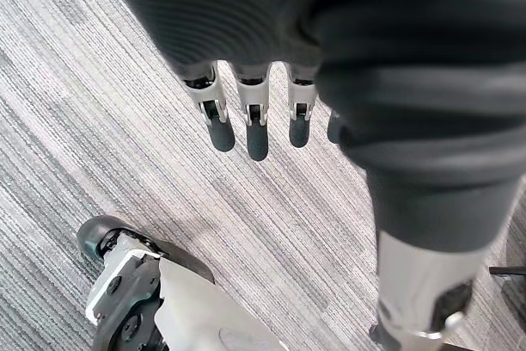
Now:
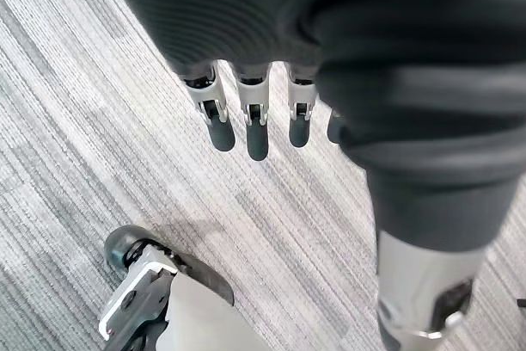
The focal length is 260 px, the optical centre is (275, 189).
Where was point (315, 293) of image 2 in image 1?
[295, 272]
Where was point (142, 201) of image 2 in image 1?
[113, 192]
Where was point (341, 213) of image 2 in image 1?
[317, 194]
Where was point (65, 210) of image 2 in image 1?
[34, 204]
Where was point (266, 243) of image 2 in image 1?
[244, 227]
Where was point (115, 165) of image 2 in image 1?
[83, 156]
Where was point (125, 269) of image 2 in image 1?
[101, 259]
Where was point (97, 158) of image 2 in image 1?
[63, 150]
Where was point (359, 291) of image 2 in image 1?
[338, 267]
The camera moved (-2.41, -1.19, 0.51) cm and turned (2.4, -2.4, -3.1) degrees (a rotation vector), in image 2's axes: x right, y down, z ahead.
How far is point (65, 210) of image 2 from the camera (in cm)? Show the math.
Match in image 1: (34, 204)
Lens distortion: small
Without the rotation = (34, 204) rotated by (-2.4, 2.4, 3.1) degrees = (52, 202)
Shift in x = 52 - 65 = -13 px
Pixels from centre = 52 - 275 = -223 px
Depth = (focal length * move right - pixels from centre * move ahead) / shift = (260 * (-2.41) - (-223) * 0.51) / (-13) = (-626.6 - (-113.73)) / (-13) = -512.87 / (-13) = 39.5 cm
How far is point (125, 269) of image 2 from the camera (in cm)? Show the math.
Match in image 1: (101, 259)
Lens distortion: small
Without the rotation = (101, 259) rotated by (-2.4, 2.4, 3.1) degrees = (111, 260)
Shift in x = 111 - 125 = -14 px
Pixels from centre = 111 - 275 = -164 px
Depth = (focal length * move right - pixels from centre * move ahead) / shift = (260 * (-2.41) - (-164) * 0.51) / (-14) = (-626.6 - (-83.64)) / (-14) = -542.96 / (-14) = 38.8 cm
